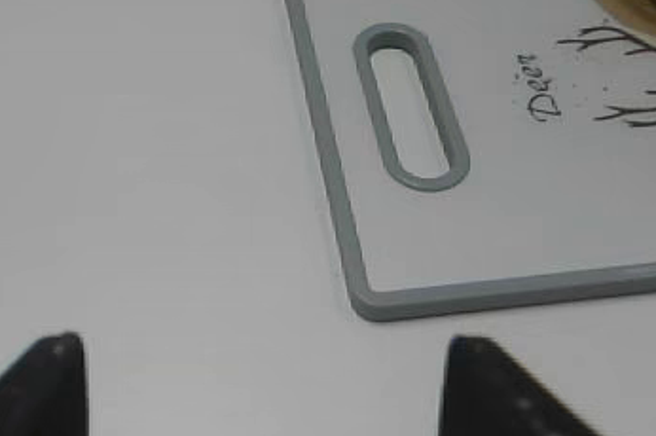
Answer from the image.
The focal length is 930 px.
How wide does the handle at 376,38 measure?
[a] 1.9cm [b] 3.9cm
b
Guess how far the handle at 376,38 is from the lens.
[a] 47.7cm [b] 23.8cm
a
